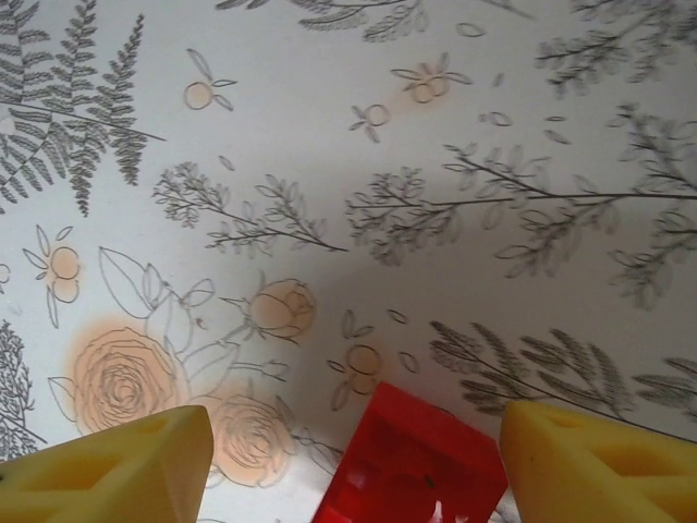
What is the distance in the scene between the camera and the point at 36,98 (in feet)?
0.433

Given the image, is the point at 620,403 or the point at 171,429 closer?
the point at 171,429

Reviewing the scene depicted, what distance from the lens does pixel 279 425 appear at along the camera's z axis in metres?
0.119

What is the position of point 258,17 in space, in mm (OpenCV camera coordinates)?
(-26, -67, 116)

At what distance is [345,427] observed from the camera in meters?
0.115

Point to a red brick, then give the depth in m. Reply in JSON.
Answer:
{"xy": [408, 463], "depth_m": 0.087}

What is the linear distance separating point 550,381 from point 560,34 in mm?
84

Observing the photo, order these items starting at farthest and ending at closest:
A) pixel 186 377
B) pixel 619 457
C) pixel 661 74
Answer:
1. pixel 186 377
2. pixel 661 74
3. pixel 619 457

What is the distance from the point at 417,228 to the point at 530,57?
0.050 metres

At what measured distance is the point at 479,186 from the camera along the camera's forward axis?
0.106 metres

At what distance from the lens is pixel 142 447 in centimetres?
7.2

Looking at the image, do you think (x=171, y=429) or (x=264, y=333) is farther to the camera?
(x=264, y=333)

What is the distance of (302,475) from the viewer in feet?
0.386

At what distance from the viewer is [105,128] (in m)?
0.127

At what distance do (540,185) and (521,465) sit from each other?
2.50 inches

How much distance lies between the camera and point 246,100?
0.387ft

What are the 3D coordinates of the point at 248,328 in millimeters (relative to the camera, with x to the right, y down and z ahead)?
(-29, 19, 120)

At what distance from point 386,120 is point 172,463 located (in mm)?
91
